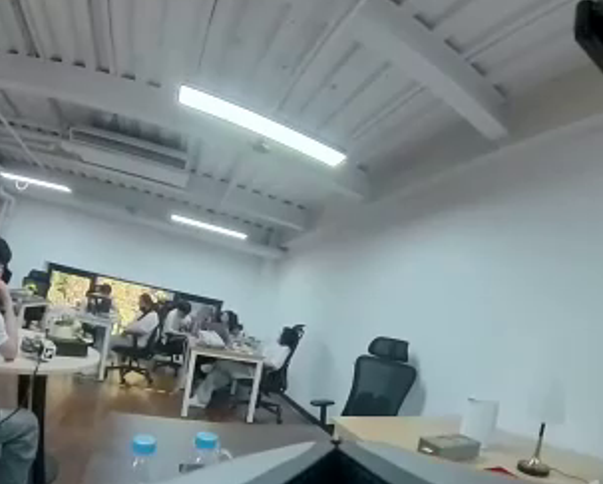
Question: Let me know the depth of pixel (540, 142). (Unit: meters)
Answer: 1.57

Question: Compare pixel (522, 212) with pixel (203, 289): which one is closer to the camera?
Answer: pixel (522, 212)

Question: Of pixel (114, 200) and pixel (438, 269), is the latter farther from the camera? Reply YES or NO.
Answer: NO.

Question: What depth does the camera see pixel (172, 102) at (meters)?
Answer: 2.55

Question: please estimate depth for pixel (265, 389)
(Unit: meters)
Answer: 3.12

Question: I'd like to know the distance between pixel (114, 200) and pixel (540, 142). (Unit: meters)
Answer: 5.12

